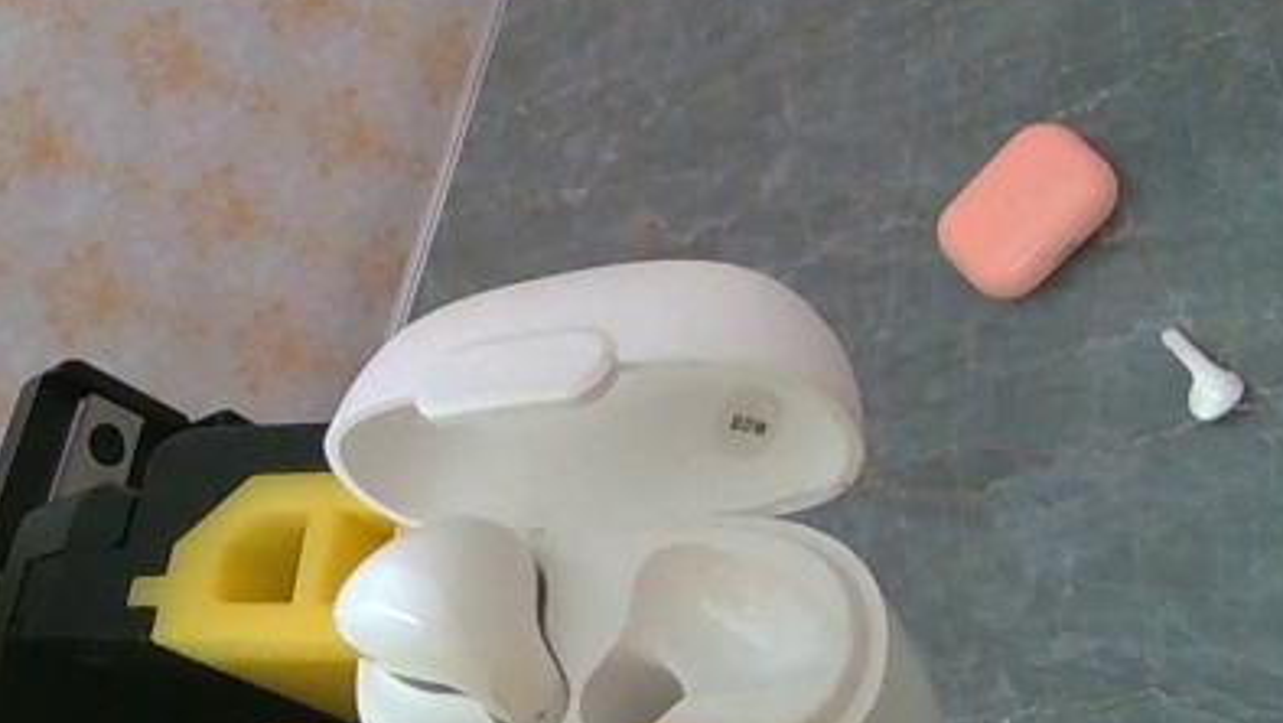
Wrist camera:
For the pink case near (1043,190), is its width over 10 centimetres?
no

Give me the depth of the pink case near (1043,190). Use cm. Answer in a sentence.
The z-distance from the camera to the pink case near (1043,190) is 43.1 centimetres.

To grasp the earbud near (444,604), what opening width is needed? Use cm. Answer in a sentence.
The real width of the earbud near (444,604) is roughly 1.6 centimetres.

Camera-to-earbud near (444,604) range? Use cm. Answer in a sentence.
Looking through the camera, the earbud near (444,604) is about 9.7 centimetres away.

